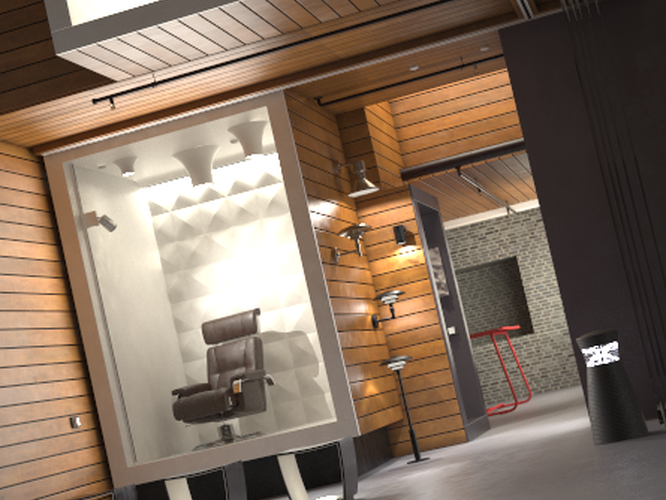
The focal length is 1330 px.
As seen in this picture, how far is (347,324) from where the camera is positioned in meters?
10.4

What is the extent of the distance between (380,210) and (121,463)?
3186mm

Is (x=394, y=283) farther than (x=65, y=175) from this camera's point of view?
Yes

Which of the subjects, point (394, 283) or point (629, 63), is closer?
point (629, 63)

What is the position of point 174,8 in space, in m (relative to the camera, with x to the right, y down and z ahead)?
(-0.95, -1.44, 8.03)

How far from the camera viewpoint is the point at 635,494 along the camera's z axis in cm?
540

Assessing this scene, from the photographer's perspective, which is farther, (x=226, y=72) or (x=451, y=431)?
(x=451, y=431)

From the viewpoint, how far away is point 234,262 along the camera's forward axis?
39.2 feet

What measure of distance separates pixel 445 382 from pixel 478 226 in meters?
8.11

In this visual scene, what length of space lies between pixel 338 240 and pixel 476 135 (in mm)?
2756

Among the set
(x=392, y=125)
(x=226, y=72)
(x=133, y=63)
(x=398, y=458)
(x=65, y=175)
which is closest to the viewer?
(x=133, y=63)

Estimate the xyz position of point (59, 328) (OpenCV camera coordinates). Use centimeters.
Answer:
(-210, 61, 1023)

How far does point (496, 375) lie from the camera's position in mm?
19174

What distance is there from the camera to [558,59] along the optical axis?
32.1ft

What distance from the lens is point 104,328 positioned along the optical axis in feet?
34.6

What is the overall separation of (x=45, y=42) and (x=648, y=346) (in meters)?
4.77

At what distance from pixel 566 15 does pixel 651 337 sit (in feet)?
7.29

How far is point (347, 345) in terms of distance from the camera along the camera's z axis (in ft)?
33.5

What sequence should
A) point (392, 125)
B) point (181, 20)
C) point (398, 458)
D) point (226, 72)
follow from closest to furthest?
point (181, 20) → point (226, 72) → point (398, 458) → point (392, 125)

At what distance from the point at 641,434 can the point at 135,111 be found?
4.47 metres

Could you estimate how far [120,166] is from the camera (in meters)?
11.0

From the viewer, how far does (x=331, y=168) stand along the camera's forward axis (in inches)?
439

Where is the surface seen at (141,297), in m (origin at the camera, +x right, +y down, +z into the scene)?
(-1.64, 0.41, 11.45)
